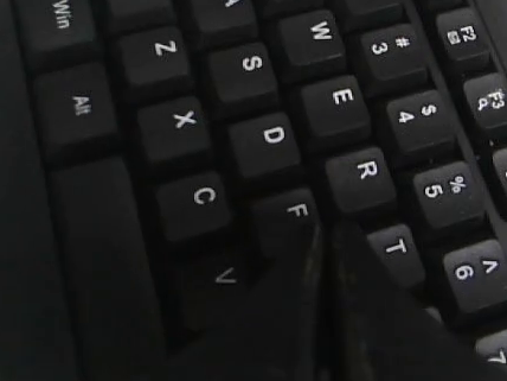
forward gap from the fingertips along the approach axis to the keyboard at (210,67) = 1.4 inches
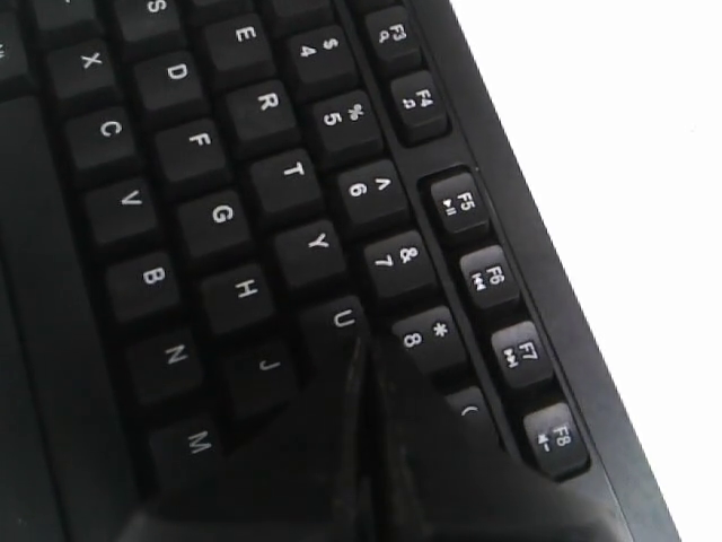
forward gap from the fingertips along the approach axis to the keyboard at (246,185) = 1.2 inches
